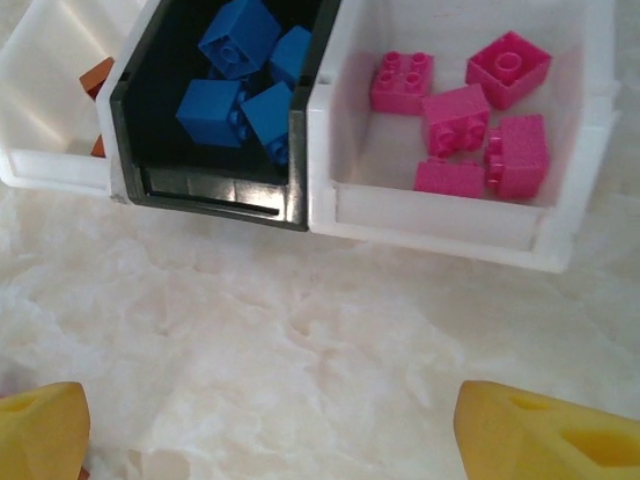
Input: Pulling a string tight with the blue lego located at (242, 34) as the anchor and the pink brick located at (509, 68) as the far end, which way does it stretch in the image, left or right?
(1) left
(2) right
Output: 2
Input: To place a cup beside the pink brick located at (509, 68) on the side away from the blue lego located at (242, 34), should it go left or right of the pink brick located at (509, 68) in the image?
(1) right
(2) left
Output: 1
Input: Suppose a fan blew on the white bin located at (438, 2) from the side that faces away from the centre of the picture. Which way would it get pushed, right or left?
(1) right
(2) left
Output: 2
